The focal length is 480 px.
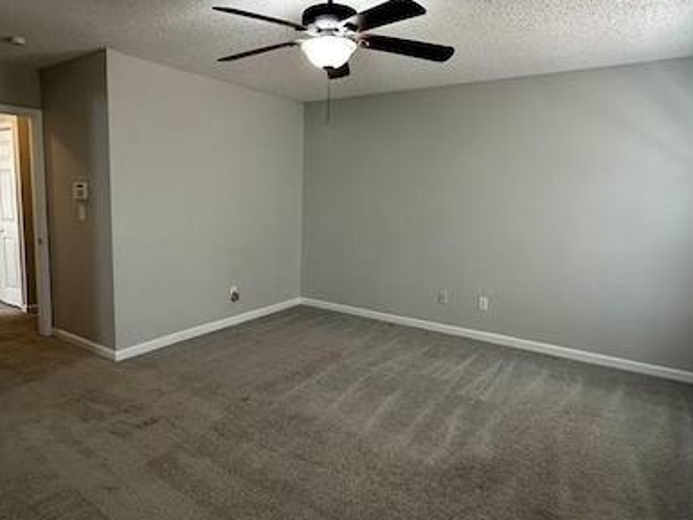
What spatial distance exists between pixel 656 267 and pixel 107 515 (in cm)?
405

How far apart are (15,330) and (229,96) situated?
308 cm

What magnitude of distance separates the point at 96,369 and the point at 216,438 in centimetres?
147

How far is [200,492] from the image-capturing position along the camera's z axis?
2.24m

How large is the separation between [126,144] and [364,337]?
2.72 metres

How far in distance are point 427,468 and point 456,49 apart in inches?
109

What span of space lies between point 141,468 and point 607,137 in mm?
4051

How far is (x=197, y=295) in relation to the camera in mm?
4411

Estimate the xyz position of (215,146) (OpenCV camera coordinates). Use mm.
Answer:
(-1264, -1077, 4392)

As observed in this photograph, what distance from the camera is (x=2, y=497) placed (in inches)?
82.8

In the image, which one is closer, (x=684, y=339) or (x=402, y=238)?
(x=684, y=339)

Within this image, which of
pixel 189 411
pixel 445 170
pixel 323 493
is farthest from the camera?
pixel 445 170

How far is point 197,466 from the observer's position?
2.43m

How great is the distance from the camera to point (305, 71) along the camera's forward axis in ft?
13.1

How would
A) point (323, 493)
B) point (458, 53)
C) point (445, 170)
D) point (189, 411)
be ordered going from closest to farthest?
1. point (323, 493)
2. point (189, 411)
3. point (458, 53)
4. point (445, 170)

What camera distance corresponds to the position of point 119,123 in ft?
11.5

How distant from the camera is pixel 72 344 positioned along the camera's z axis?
4048 mm

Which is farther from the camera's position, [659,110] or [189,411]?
[659,110]

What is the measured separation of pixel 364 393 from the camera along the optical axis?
3.40 meters

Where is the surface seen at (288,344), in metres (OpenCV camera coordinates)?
(-0.55, 0.77, 4.34)

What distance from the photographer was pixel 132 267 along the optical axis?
12.4 ft

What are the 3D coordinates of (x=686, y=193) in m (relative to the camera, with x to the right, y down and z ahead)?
(2.51, -0.50, 3.73)

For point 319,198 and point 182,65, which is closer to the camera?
point 182,65
